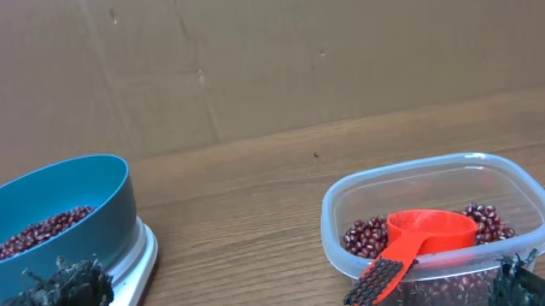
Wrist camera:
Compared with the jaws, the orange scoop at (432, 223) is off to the right.
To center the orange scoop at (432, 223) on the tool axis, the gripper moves 99 millimeters to the right and 117 millimeters down.
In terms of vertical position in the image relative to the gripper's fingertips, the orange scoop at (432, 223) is further up.
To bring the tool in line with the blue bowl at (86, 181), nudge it left.
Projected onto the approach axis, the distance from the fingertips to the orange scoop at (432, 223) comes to 181 millimeters.
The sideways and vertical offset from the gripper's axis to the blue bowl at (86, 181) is 239 millimeters to the left and 146 millimeters down.
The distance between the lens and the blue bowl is 422 millimeters.
